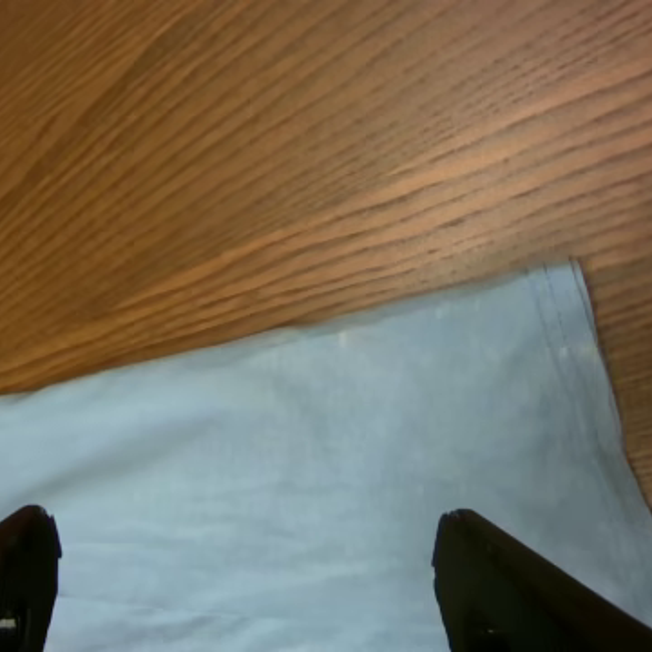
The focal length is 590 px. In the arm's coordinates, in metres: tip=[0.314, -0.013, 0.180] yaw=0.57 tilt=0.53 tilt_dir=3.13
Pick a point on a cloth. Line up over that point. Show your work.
Cloth: at (247, 469)
Where the gripper would land: (432, 346)
Error right in the picture ≈ -0.092 m
Error up in the picture ≈ -0.074 m
Picture right, in the arm's axes = (cos(yaw), sin(yaw)) = (cos(0.57), sin(0.57)) = (0.842, 0.540)
Picture up, in the arm's axes = (-sin(yaw), cos(yaw)) = (-0.540, 0.842)
Move = error right × picture right + error up × picture up = -0.092 × (0.842, 0.540) + (-0.074) × (-0.540, 0.842) = (-0.038, -0.112) m
Target = tip + move = (0.314, -0.013) + (-0.038, -0.112) = (0.276, -0.125) m
Length of the move = √((-0.038)² + (-0.112)²) = 0.118 m
Lined up before moving (within 0.02 m)? 0.118 ≥ 0.02, so no
